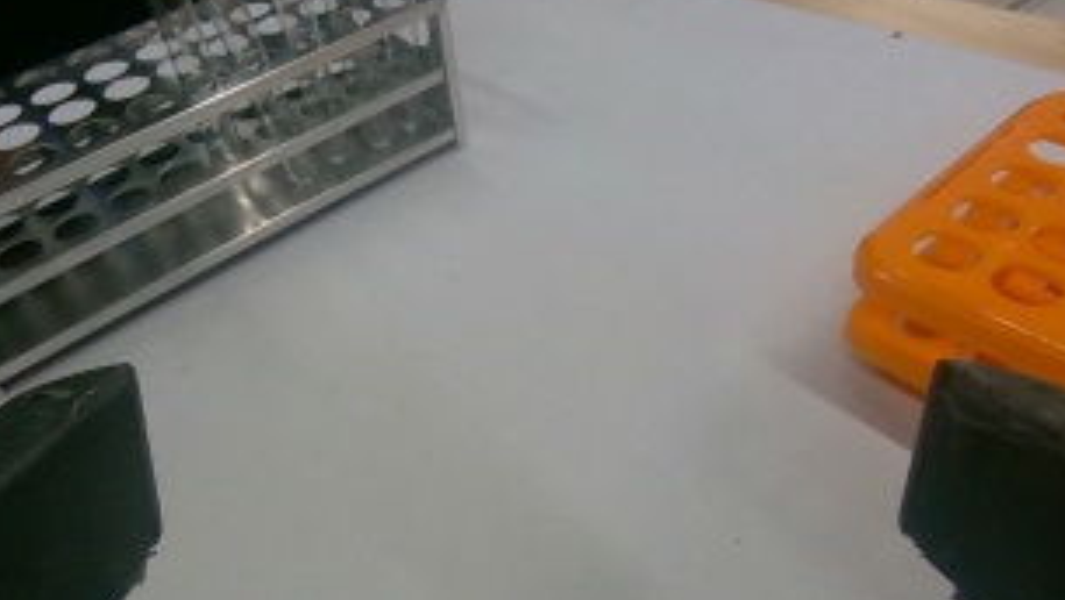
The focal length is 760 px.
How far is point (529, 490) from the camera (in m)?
0.239
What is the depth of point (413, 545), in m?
0.231
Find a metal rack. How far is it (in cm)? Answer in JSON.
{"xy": [116, 123], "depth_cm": 28.7}
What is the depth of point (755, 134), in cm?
35.4
